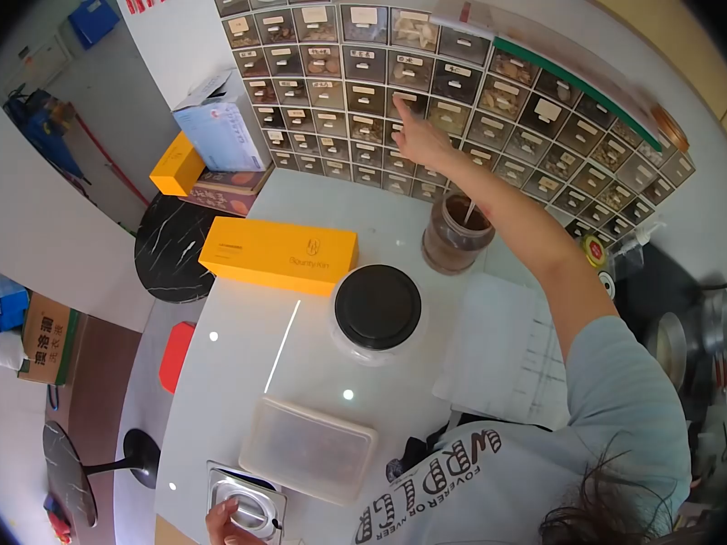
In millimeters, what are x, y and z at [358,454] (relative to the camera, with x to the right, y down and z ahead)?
(-9, 331, 430)

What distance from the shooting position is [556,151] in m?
0.444

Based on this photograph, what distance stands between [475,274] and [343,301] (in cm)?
37.1

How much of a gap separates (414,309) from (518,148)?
0.375m

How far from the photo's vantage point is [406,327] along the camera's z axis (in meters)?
0.371

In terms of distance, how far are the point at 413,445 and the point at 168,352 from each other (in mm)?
928

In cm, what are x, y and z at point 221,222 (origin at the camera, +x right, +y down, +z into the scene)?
(-31.5, -11.3, 55.7)

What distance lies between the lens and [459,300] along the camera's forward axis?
1.937ft

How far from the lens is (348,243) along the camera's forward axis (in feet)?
1.768

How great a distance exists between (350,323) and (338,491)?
0.331m

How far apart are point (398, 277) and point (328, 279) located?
0.546ft

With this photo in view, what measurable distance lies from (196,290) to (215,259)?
0.905ft

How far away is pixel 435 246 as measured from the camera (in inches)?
21.35

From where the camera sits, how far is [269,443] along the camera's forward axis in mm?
393

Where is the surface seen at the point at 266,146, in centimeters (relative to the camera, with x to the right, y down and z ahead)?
(-25.2, -33.0, 64.5)

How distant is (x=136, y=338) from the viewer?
1.377 m

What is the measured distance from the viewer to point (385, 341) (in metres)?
0.370

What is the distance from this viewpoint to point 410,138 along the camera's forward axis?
0.385 meters
